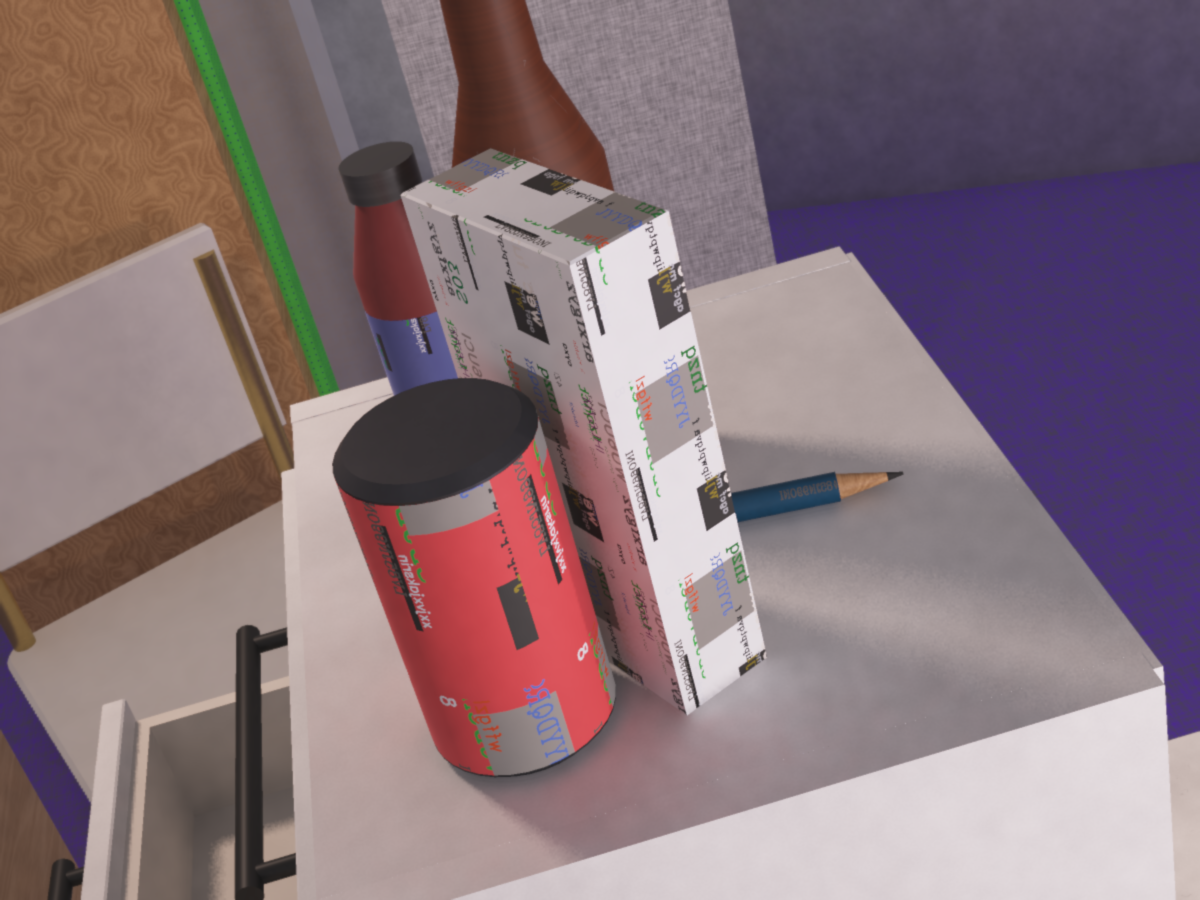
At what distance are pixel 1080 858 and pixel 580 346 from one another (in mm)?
247

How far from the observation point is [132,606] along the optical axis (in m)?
2.053

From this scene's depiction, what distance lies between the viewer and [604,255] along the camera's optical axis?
0.479 meters

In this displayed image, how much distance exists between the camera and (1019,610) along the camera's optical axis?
57.4 centimetres

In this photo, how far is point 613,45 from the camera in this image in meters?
2.083

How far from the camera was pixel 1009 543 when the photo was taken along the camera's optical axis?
0.605 meters

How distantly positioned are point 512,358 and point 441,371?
0.473 ft

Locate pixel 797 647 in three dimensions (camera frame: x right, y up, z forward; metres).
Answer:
(0.069, -0.069, 0.584)

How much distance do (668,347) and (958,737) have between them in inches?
6.11

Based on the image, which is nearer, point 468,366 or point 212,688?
point 468,366

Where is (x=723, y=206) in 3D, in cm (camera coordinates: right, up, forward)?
(16.4, 32.2, 222.1)

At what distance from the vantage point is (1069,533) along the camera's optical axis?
2.495 meters

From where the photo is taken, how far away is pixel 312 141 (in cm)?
284.8

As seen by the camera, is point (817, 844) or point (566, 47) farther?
point (566, 47)

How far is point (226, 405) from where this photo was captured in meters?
2.071

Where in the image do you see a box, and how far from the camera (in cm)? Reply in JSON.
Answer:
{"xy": [603, 401], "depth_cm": 49.9}

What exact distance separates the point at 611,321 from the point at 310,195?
2492 mm

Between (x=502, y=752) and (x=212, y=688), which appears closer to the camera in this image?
(x=502, y=752)
